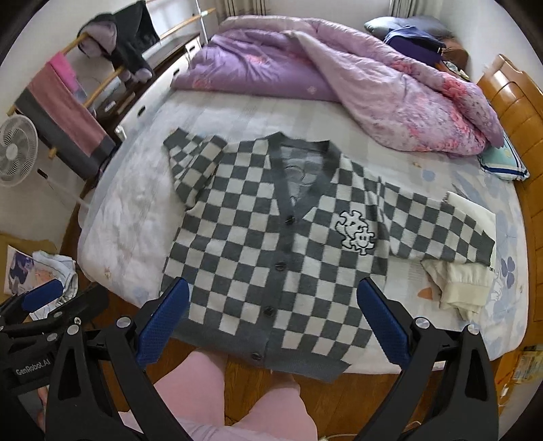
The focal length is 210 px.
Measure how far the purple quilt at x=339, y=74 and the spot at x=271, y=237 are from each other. 694 mm
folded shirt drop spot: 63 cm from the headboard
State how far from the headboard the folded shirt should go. 63 cm
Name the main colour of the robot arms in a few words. black
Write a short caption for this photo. Robot arms facing a garment on a bed
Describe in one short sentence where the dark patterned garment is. The dark patterned garment is lying on the bed.
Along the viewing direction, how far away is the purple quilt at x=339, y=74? 665 mm
